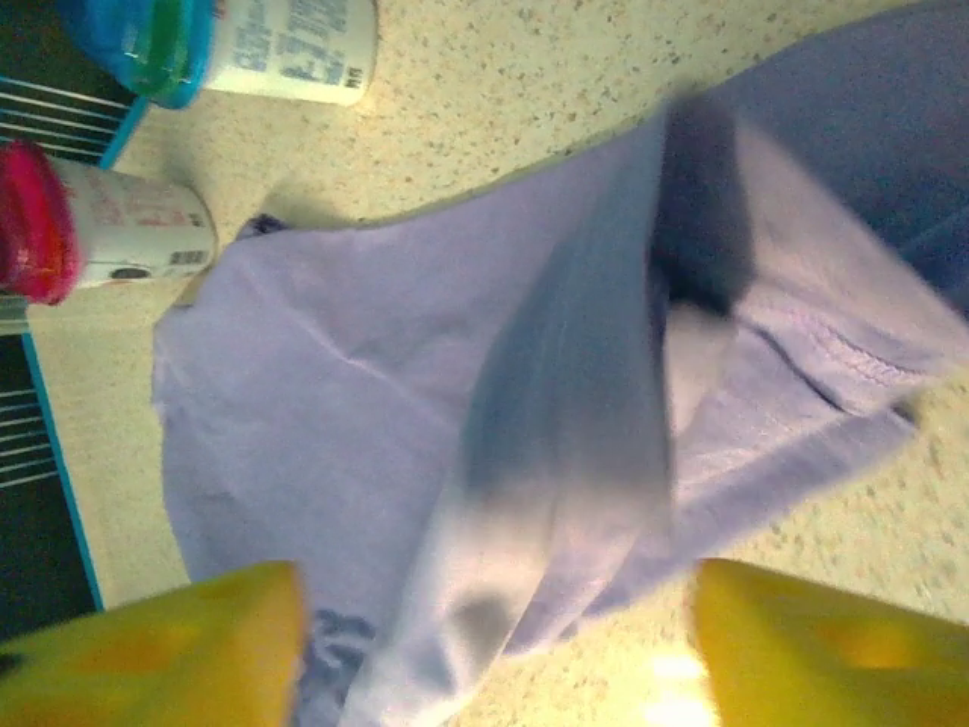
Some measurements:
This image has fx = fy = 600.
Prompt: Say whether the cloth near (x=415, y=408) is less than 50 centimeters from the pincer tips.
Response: yep

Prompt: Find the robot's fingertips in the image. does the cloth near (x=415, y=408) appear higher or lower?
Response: higher

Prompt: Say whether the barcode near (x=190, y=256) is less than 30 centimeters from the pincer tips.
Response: nope

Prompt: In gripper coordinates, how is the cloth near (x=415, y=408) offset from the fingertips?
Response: 3.9 centimeters to the left / 8.1 centimeters down / 19.7 centimeters forward

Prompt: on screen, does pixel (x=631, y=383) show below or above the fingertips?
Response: above

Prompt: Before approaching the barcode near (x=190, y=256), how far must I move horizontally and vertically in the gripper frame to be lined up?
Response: 20.2 centimeters to the left / 3.5 centimeters down

